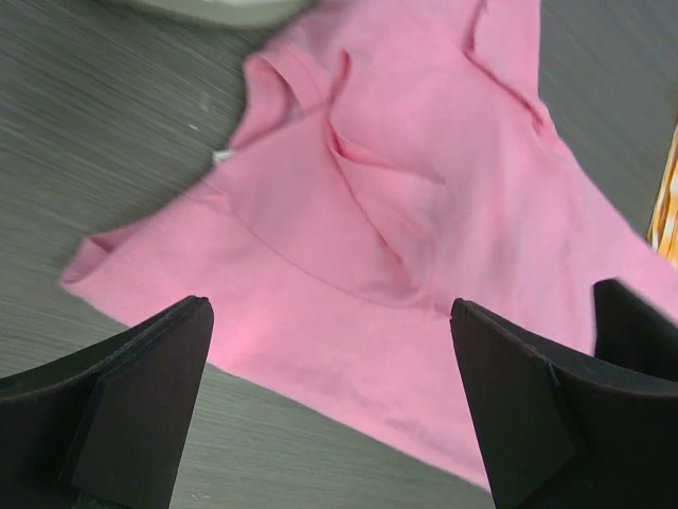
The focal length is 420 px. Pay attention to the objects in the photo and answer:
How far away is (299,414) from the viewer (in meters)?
0.320

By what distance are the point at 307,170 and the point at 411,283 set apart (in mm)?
128

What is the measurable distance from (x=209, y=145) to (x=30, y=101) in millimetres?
95

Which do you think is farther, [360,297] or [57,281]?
[360,297]

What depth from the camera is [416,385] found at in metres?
0.361

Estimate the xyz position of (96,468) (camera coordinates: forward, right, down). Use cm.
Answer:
(7.8, -4.6, 4.0)

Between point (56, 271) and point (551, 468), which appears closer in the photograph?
point (551, 468)

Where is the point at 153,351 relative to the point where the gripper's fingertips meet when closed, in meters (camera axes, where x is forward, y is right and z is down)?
(-0.049, -0.042, 0.005)

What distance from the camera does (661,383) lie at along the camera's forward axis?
0.073 metres

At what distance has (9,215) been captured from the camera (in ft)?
0.740

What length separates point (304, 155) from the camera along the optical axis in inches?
11.22

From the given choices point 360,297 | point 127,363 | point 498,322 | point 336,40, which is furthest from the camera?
point 360,297

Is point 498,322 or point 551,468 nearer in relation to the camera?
point 551,468

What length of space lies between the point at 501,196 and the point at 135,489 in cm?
36.0

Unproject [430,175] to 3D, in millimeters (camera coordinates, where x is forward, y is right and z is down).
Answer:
(340, 74, -66)

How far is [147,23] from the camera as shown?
24.1 centimetres

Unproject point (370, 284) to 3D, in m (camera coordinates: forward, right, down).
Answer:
(0.326, 0.024, 0.022)

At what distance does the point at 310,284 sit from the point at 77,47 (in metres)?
0.200

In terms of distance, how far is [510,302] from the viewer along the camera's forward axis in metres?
0.398

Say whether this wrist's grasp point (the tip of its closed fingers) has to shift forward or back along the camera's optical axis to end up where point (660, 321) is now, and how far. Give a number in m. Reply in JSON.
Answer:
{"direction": "forward", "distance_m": 0.027}

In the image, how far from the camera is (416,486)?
15.02 inches

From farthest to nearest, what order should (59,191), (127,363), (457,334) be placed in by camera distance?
(59,191)
(457,334)
(127,363)

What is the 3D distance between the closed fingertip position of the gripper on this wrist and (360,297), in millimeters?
177

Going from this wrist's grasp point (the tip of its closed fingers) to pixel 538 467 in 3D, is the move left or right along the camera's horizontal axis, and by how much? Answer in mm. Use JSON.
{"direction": "right", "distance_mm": 45}

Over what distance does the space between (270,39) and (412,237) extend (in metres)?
0.176

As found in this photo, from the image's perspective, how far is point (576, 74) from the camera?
0.398 metres

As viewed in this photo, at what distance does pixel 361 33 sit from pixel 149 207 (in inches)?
7.28
